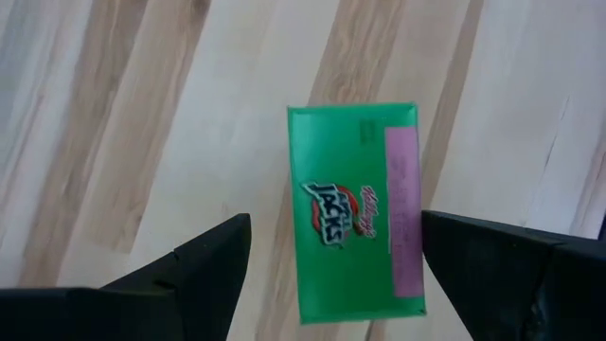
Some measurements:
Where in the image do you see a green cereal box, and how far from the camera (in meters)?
355,213, 0.096 m
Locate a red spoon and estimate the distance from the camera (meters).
I can't tell, because I don't see any red spoon.
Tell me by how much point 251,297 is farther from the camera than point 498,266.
about 0.150 m
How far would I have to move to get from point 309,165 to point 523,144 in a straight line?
about 0.211 m
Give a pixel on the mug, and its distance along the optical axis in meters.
I can't find the mug in this picture.
